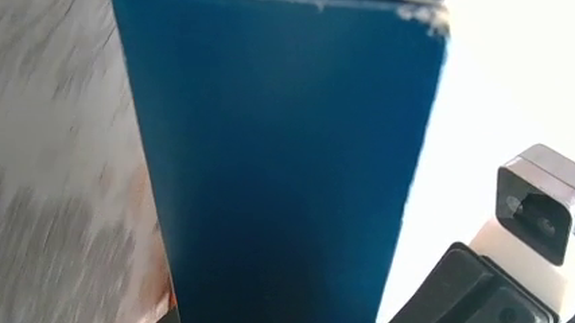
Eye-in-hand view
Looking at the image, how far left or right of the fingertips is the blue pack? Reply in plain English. 0.1 inches right.
